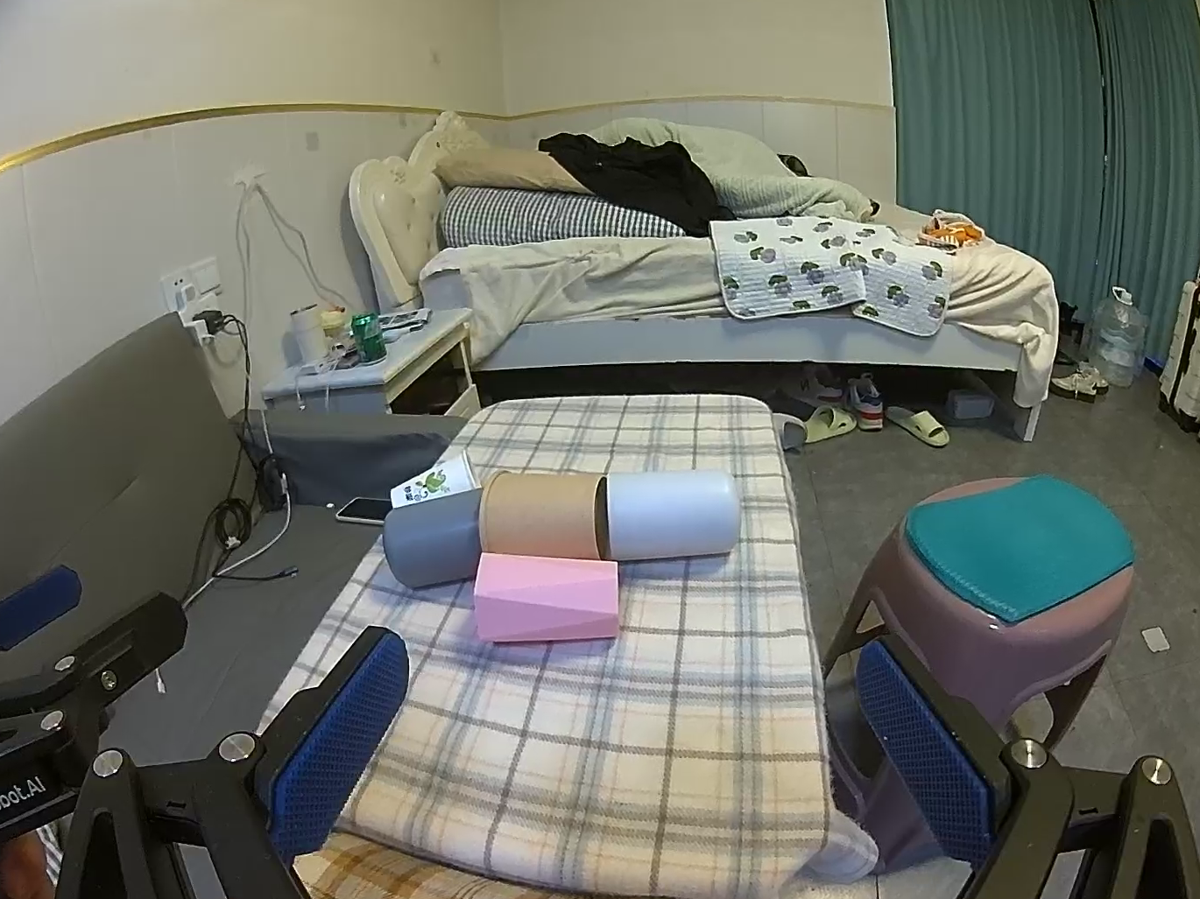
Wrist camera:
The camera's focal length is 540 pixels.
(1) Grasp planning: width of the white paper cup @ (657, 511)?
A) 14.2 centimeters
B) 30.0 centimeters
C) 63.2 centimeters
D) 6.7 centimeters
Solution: D) 6.7 centimeters
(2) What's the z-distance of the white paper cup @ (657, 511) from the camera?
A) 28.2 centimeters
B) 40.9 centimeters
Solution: B) 40.9 centimeters
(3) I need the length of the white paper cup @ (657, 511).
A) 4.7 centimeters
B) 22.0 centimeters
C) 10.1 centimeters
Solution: C) 10.1 centimeters
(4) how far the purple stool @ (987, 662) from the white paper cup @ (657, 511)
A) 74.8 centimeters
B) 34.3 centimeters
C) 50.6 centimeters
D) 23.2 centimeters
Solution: B) 34.3 centimeters
